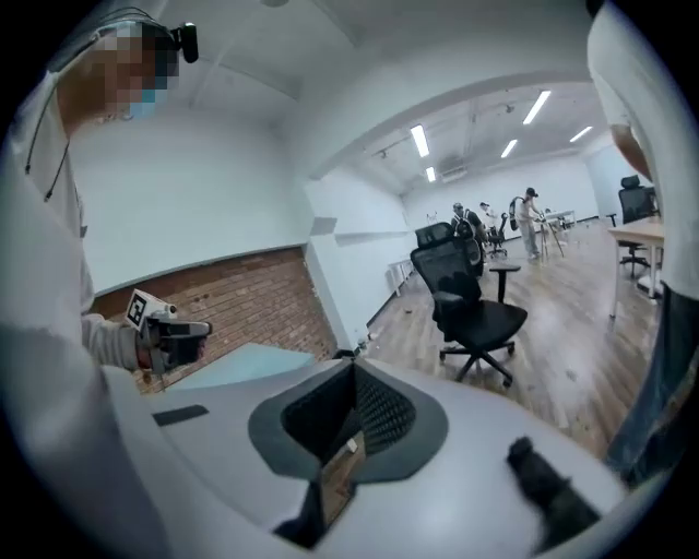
### I want to know how far the surface at [222, 173] is from the camera. Measure in m. Tell me briefly.
About 1.10 m from the camera.

### camera to the office chair near [474, 301] distance pls
Measure in m. Tell me briefly.
I'd say 1.17 m.

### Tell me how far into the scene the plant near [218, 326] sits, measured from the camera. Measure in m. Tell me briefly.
The camera can't see the plant from here.

